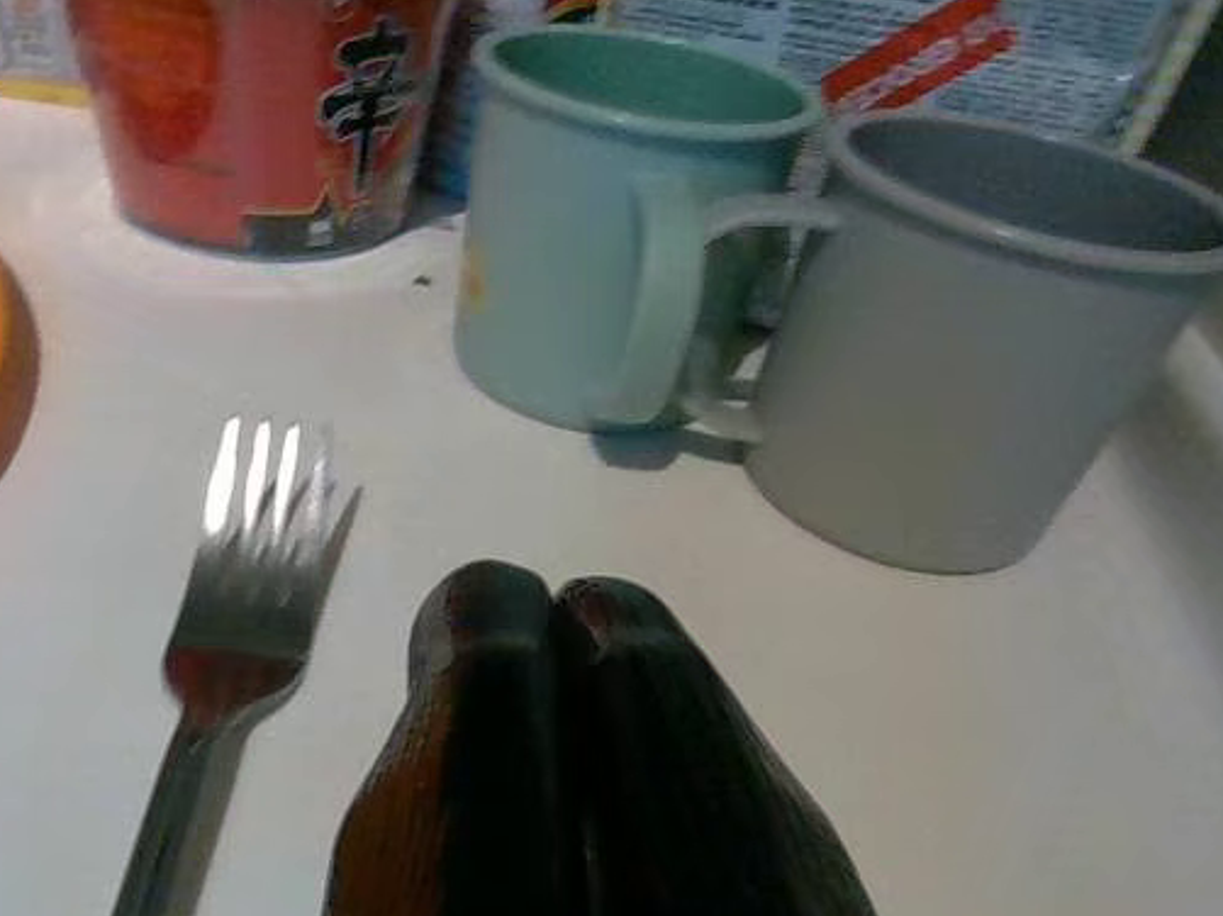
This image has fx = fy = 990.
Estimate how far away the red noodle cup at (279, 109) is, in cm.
30.6
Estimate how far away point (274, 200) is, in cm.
30.5
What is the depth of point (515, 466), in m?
0.246
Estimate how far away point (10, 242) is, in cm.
30.7
